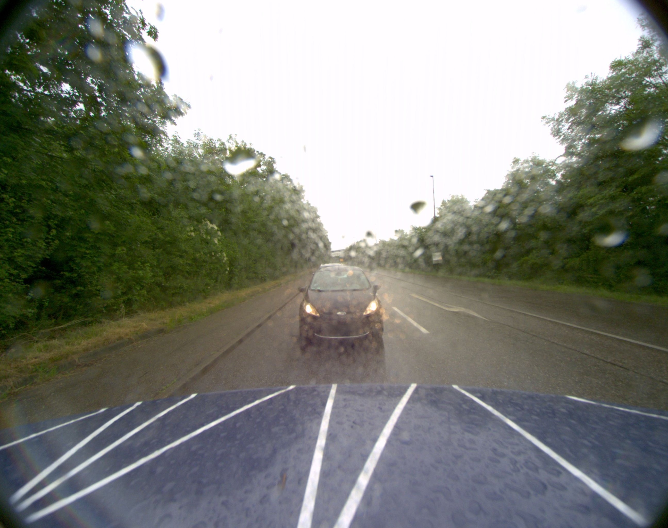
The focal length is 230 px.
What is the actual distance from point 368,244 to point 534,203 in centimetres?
6185

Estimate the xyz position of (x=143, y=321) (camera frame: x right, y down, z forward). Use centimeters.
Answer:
(-511, 146, 625)

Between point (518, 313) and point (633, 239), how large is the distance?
228 inches

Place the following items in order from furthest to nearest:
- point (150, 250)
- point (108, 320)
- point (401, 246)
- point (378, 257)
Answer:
point (378, 257)
point (401, 246)
point (150, 250)
point (108, 320)

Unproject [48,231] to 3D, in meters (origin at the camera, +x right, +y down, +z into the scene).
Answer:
(-5.19, -0.64, 4.25)

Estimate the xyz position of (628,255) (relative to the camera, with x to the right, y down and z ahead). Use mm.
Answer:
(10704, -421, 8572)

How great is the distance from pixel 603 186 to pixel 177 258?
1739 centimetres

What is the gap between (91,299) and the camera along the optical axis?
5046mm

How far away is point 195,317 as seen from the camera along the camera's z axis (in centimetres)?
738

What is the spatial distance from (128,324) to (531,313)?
36.2 ft

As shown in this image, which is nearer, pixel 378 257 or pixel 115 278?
pixel 115 278

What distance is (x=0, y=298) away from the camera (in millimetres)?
3606

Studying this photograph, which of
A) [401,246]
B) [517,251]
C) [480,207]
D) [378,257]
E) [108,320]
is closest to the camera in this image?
[108,320]

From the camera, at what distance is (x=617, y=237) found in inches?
338

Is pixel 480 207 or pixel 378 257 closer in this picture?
pixel 480 207

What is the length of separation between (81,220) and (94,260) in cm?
144

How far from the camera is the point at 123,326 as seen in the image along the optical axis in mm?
5752

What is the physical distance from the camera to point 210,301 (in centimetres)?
946

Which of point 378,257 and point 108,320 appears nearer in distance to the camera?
point 108,320

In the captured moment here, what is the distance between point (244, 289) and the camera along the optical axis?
1325 centimetres

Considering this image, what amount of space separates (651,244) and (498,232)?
7476mm

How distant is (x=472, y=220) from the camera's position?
1812cm

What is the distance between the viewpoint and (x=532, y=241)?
1347cm
